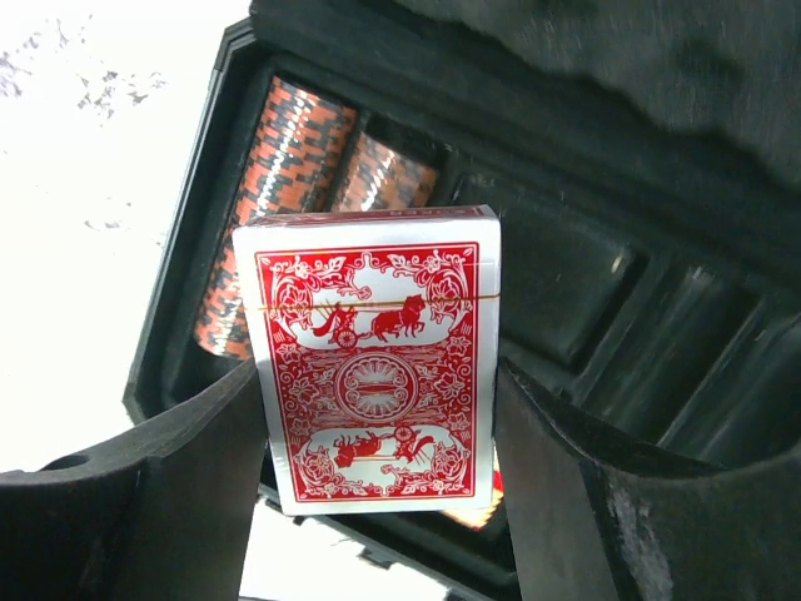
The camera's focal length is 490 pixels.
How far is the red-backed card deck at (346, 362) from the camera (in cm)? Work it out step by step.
Physical size ≈ 6.3 cm
Endpoints: (257, 367), (496, 356)
Size in the image = √((496 − 257)² + (367 − 356)²) = 239 px
Depth = focal length × physical size / size in the image = 490 × 6.3 / 239 = 12.9 cm
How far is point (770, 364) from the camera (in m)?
0.235
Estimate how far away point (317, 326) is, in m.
0.125
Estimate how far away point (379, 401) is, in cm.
13.4
